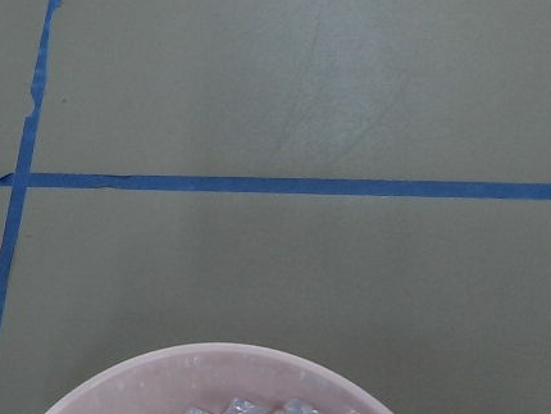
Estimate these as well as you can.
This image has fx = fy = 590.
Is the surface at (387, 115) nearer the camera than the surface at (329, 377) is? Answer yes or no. no
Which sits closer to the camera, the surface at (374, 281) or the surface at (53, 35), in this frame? the surface at (374, 281)
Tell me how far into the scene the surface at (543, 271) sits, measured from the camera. 34.4 cm
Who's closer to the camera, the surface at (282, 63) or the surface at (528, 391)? the surface at (528, 391)
